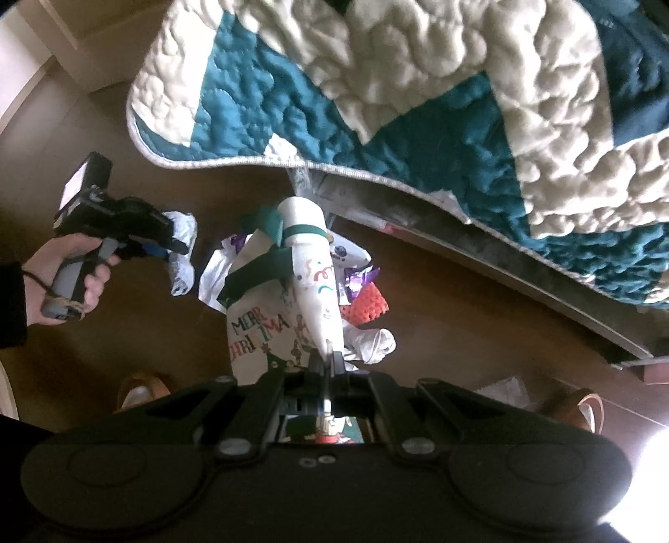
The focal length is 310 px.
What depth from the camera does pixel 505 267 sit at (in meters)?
0.310

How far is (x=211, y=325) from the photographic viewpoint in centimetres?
45.0

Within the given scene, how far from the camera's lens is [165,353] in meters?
0.450

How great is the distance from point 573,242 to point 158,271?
576 mm

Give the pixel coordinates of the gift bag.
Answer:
[259,334]

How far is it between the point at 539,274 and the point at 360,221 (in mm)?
222

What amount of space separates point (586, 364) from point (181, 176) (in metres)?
0.823

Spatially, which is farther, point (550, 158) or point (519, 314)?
point (519, 314)

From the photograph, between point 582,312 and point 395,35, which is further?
point 582,312

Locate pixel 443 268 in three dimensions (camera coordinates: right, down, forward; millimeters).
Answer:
(165, -27, 433)

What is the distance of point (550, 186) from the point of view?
13.6 cm

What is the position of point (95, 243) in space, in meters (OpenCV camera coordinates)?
(-0.284, -0.052, 0.292)

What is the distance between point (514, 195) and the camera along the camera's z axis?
161 mm

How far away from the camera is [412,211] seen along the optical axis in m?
0.321

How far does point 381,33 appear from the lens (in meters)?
0.106

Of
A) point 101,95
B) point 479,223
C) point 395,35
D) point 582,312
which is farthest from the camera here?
point 101,95

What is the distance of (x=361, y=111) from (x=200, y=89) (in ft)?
0.359

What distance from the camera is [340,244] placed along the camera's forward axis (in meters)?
0.394
